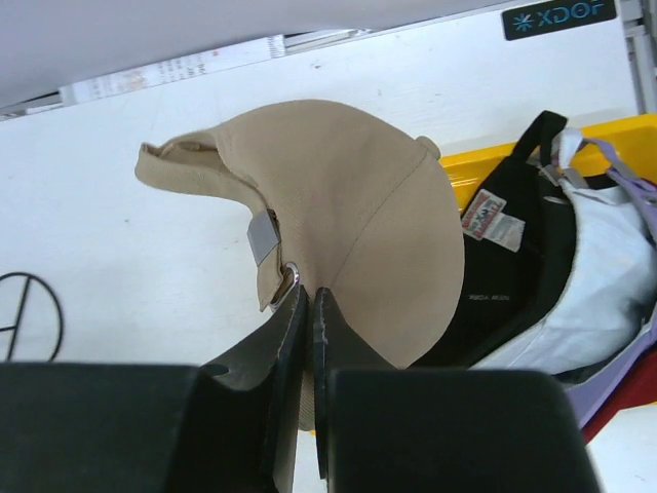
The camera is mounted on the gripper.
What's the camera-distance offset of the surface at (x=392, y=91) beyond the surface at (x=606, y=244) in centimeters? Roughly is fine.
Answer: 19 centimeters
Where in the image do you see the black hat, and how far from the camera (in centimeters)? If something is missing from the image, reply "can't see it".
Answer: (x=513, y=277), 38 centimeters
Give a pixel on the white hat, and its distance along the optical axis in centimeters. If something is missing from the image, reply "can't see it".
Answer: (x=606, y=287), 27 centimeters
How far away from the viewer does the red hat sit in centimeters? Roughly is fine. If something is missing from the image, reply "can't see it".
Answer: 26 centimeters
